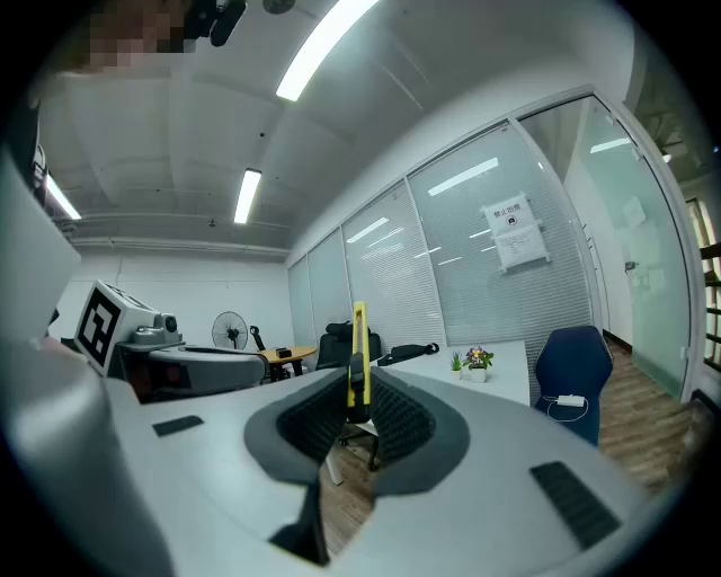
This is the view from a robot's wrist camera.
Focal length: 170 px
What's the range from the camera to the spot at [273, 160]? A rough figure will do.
220 cm
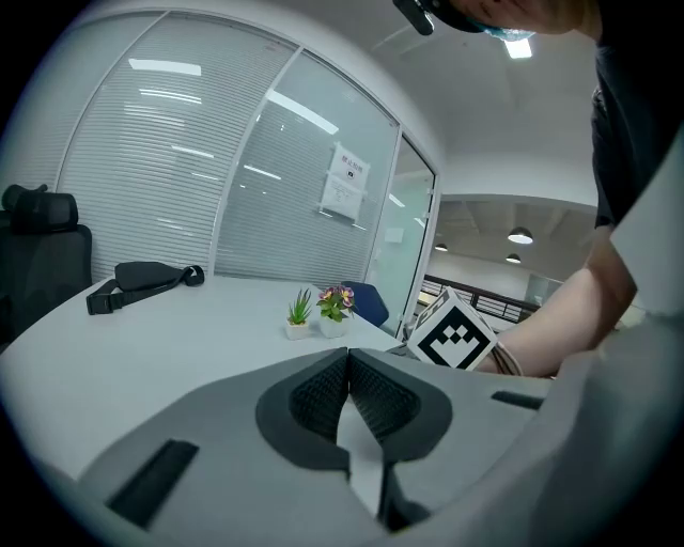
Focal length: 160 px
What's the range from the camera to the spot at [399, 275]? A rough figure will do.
172 cm
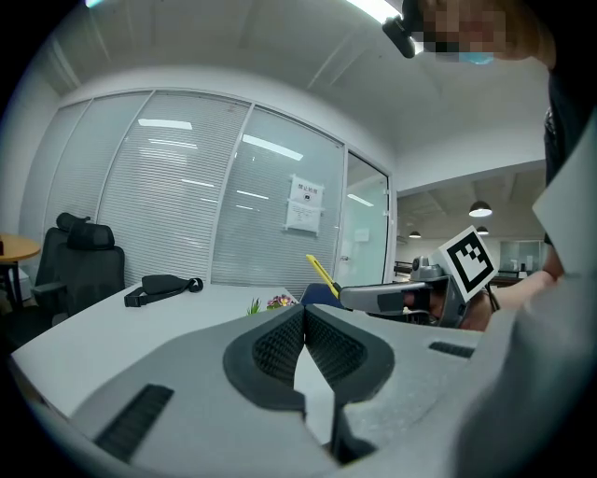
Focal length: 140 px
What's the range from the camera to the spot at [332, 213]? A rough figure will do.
132 cm
